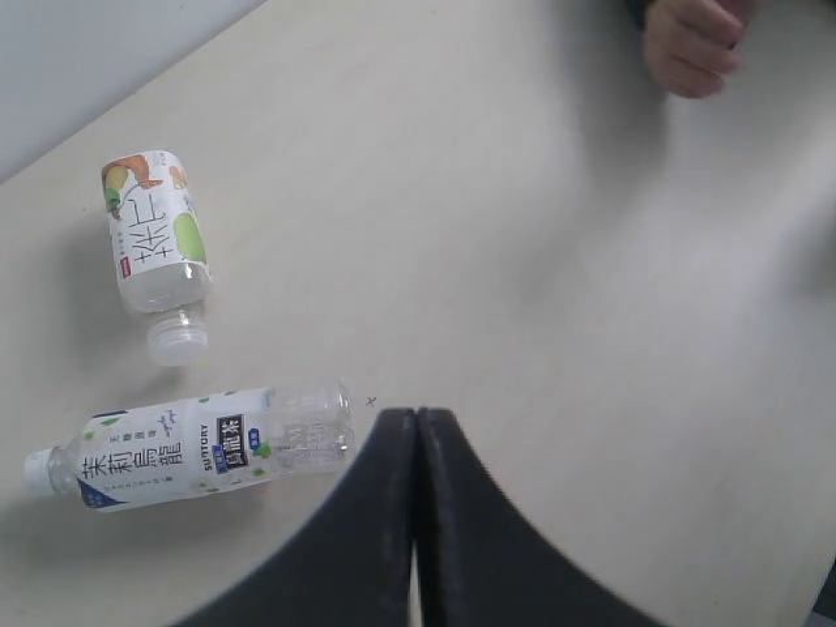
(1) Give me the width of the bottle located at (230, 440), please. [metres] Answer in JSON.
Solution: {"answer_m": 0.061}
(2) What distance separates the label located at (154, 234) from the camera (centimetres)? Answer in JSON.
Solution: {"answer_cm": 47.7}
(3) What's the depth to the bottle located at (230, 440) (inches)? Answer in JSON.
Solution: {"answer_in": 15.9}
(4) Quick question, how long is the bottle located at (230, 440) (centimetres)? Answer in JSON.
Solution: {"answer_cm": 20.6}
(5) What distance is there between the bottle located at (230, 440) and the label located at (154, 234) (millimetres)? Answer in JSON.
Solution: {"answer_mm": 171}
